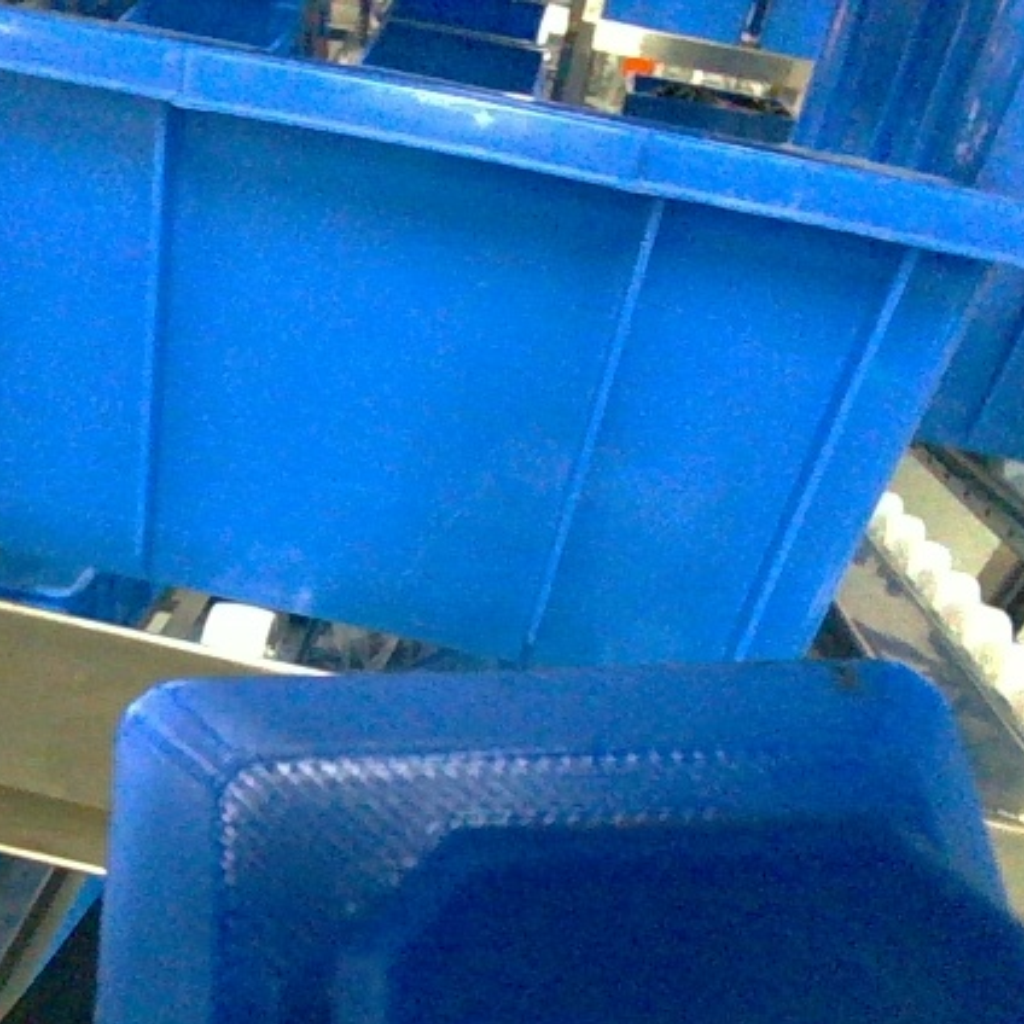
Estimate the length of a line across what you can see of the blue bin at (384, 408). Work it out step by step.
Physical size ≈ 16.2 cm
Opposite edges: (343, 620), (448, 85)
Apparent size = √((448 − 343)² + (620 − 85)²) = 545 px
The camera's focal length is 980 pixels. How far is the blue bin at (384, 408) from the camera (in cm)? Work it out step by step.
Distance = focal length × physical size / apparent size = 980 × 16.2 / 545 = 29.1 cm
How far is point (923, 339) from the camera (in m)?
0.26
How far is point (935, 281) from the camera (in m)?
0.25
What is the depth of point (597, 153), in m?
0.24
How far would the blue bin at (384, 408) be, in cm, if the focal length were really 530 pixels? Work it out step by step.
Distance = focal length × physical size / apparent size = 530 × 16.2 / 545 = 15.8 cm
